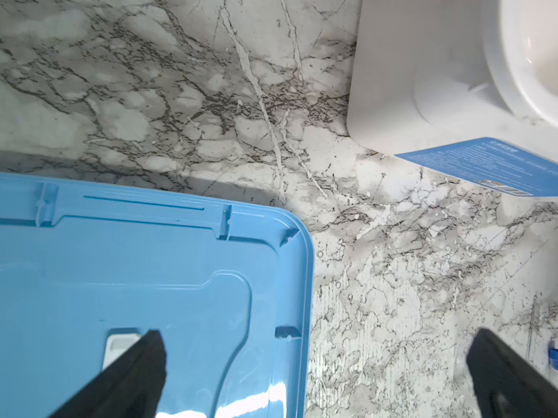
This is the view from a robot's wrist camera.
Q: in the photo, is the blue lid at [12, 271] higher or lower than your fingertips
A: higher
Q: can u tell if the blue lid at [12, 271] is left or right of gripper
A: left
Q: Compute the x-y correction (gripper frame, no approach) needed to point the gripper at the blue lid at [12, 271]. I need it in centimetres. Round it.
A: left 17 centimetres; down 4 centimetres
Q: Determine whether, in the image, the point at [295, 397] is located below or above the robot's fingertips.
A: below
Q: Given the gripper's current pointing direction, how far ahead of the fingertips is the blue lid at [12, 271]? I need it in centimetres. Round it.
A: 7 centimetres
